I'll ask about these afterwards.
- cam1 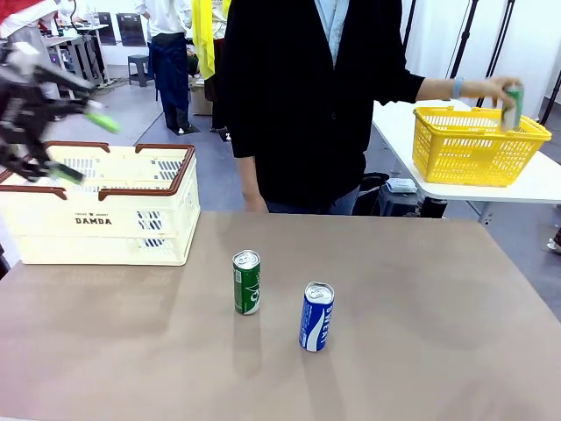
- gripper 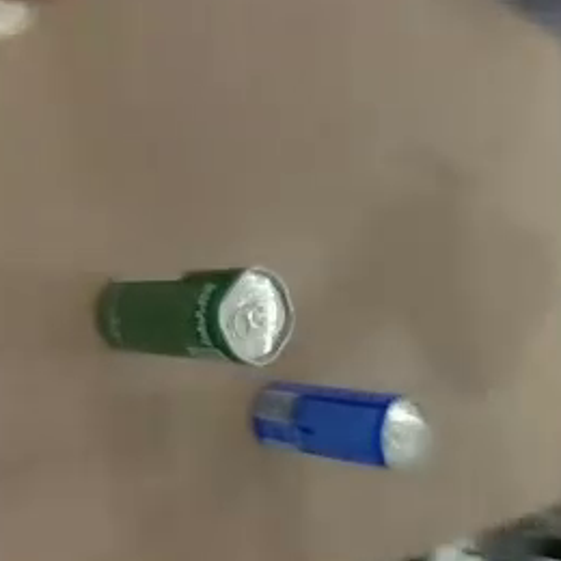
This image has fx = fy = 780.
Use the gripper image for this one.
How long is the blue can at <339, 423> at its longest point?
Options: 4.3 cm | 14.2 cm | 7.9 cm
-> 14.2 cm
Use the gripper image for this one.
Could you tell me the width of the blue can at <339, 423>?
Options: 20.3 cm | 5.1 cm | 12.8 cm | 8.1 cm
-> 5.1 cm
